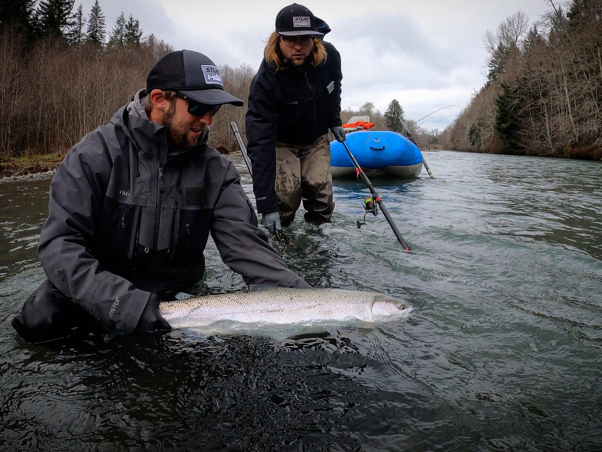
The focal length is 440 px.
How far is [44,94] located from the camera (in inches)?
827

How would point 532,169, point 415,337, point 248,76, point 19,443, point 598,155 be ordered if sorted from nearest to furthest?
point 19,443
point 415,337
point 532,169
point 598,155
point 248,76

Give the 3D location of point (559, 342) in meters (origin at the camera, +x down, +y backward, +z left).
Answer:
(0.80, -3.00, -1.78)

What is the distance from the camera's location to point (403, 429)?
2.17 meters

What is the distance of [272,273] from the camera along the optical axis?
3110 millimetres

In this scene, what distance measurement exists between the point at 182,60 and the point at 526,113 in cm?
4232

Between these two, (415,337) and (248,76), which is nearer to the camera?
(415,337)

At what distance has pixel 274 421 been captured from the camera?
221 cm

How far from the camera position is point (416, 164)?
13158 mm

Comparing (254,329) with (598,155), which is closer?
(254,329)

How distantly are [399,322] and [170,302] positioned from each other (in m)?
1.64

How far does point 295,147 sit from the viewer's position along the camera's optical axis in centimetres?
559

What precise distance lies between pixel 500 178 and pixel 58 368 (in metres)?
14.7

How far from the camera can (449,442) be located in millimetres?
2086

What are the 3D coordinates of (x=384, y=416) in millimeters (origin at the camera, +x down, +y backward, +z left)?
(984, -2259, -433)

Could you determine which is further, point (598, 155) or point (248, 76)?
point (248, 76)

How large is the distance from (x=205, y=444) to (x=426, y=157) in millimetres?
32494

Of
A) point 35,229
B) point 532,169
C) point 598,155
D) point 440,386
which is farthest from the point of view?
point 598,155

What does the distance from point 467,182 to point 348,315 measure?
12.1 meters

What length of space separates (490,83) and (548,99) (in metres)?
29.2

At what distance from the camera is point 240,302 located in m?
2.70

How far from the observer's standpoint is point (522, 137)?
3732 centimetres

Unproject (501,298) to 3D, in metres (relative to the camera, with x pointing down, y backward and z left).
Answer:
(0.63, -3.76, -1.73)
